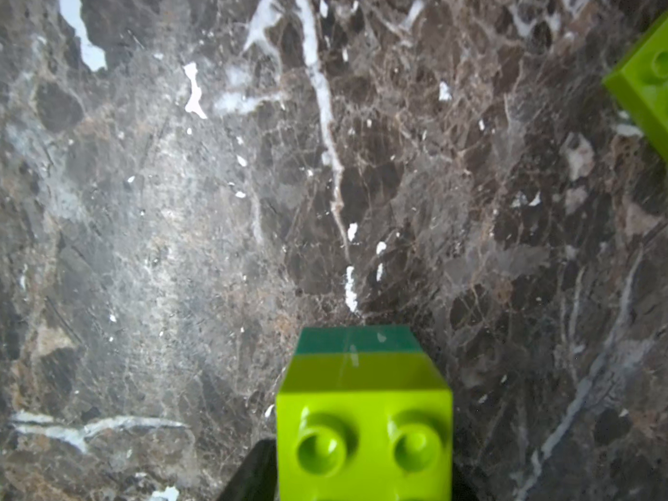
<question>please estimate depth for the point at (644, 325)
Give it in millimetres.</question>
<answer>133 millimetres or so.</answer>
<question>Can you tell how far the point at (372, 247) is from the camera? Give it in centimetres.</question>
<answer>Depth: 13.1 centimetres.</answer>
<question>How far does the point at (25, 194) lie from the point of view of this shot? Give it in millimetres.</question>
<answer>It's about 130 millimetres away.</answer>
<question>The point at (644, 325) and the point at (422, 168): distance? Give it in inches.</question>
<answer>They're about 4.5 inches apart.</answer>
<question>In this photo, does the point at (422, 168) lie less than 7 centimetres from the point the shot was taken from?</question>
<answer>no</answer>
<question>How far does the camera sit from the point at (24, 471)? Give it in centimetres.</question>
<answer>It's about 14.0 centimetres away.</answer>
